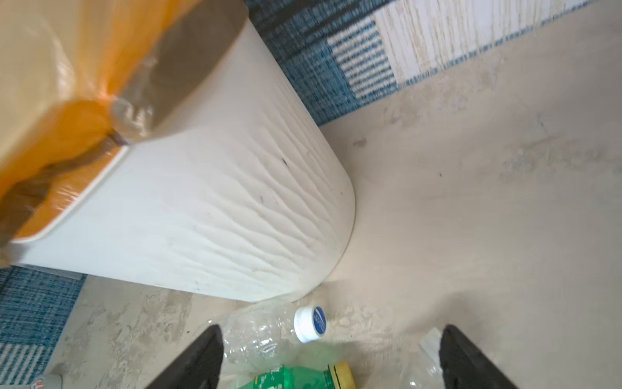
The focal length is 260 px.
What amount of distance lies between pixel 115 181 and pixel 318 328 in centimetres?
20.7

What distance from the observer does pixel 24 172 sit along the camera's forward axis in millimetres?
143

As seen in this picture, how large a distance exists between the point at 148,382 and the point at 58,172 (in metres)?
0.384

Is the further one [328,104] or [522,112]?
[328,104]

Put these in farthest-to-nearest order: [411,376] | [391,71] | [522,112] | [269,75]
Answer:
[391,71] → [522,112] → [411,376] → [269,75]

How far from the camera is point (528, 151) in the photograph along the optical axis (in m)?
0.258

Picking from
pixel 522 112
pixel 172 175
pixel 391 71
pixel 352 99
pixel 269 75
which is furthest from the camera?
pixel 352 99

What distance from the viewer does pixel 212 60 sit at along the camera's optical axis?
157mm

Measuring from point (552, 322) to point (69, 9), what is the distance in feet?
1.106

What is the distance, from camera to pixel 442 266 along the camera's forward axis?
0.256 m

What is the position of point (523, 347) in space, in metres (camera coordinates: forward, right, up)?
(0.198, 0.170, -0.114)

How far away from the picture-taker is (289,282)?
288 mm

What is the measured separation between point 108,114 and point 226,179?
7.0 centimetres

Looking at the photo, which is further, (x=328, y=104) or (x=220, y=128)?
(x=328, y=104)

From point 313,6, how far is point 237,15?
199 mm

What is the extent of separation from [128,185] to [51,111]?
0.043 meters

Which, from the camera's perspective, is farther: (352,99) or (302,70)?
(352,99)

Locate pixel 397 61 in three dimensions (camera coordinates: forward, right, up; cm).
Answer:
(38.5, 13.1, 18.5)

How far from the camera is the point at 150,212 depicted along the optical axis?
0.536 ft

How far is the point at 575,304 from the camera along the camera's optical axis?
191mm

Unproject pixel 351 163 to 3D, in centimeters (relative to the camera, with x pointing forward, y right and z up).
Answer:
(38.2, 6.1, 4.2)

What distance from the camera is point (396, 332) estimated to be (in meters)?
0.254

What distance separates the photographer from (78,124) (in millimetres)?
127
